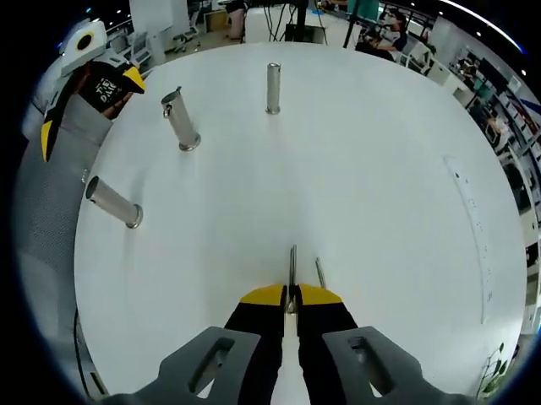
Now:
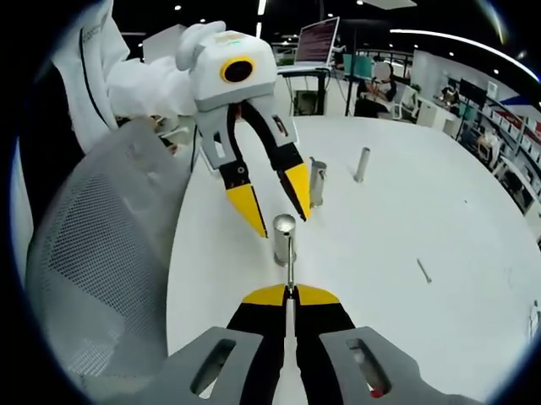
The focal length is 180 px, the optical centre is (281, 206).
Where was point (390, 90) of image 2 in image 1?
[399, 40]
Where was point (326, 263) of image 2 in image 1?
[163, 223]
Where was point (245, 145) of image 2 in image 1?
[170, 79]
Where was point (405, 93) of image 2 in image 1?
[416, 47]
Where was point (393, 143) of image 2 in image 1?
[366, 74]
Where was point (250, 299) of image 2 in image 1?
on the gripper
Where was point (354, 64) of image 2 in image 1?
[359, 5]
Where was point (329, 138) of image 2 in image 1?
[269, 61]
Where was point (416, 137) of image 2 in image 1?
[407, 79]
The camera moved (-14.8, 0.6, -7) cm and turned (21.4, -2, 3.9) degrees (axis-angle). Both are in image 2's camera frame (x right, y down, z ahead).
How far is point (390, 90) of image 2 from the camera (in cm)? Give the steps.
Same point in image 1: (399, 40)
Lens distortion: too large to triangulate
Depth by eye ~ 161.5 cm
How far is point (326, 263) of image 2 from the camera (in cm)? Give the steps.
Same point in image 1: (163, 223)
Lens distortion: too large to triangulate
Depth by eye ~ 19.1 cm
